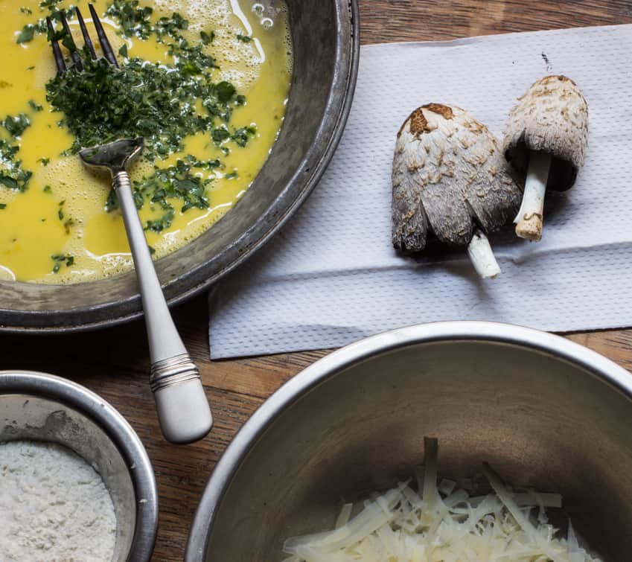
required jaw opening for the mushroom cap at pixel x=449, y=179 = 5.3 cm.
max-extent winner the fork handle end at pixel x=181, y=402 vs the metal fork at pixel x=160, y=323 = The metal fork.
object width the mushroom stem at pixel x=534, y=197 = 0.9 cm.
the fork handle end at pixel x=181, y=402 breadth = 2.1 cm.
